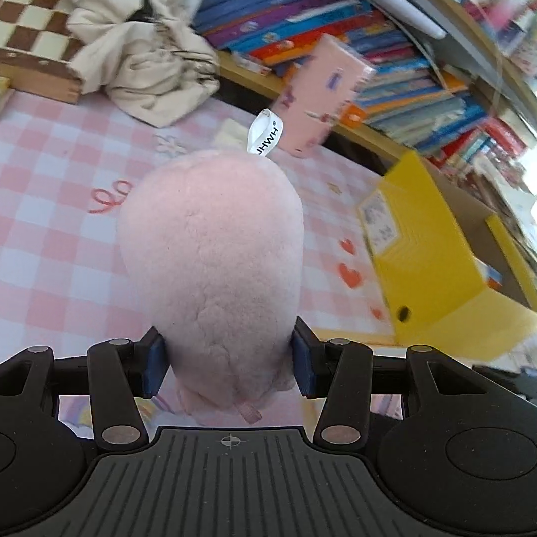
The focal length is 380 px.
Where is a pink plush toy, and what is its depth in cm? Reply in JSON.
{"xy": [210, 233], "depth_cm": 10.8}
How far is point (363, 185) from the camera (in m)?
0.57
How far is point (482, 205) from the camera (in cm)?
49.9
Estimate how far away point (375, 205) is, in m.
0.47
